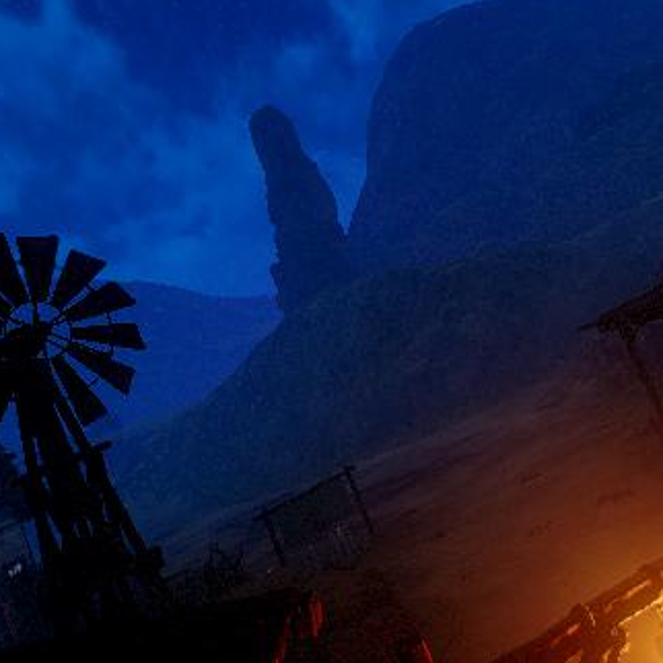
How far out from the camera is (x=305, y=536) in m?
20.9

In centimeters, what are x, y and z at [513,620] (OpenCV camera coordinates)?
(317, 485, 1148)

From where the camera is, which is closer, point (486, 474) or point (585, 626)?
point (585, 626)

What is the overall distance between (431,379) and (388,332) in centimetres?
768

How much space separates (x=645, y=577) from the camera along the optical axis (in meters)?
3.77

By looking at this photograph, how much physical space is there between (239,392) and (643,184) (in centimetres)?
4757

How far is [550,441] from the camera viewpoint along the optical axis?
75.7ft

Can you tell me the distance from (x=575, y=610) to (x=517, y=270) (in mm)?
48845

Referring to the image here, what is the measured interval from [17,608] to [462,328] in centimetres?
3109

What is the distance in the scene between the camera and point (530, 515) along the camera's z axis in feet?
53.5

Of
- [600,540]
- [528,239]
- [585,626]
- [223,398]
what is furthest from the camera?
[223,398]

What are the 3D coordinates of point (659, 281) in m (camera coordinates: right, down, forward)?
(17.45, -2.66, 32.80)

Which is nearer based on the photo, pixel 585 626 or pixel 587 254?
pixel 585 626

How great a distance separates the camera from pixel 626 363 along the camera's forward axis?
2813 cm

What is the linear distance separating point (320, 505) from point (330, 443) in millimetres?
28781

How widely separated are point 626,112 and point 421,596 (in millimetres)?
73400

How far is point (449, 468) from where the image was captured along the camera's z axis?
88.6 ft

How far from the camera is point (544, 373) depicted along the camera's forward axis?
41.8 m

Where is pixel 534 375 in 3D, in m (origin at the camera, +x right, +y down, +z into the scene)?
(13.38, 2.79, 42.11)

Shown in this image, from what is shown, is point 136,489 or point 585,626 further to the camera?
point 136,489

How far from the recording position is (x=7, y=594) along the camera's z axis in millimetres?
25690

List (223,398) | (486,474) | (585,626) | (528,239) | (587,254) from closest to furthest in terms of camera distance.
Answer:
(585,626)
(486,474)
(587,254)
(528,239)
(223,398)

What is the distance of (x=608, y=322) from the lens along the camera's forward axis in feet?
47.4
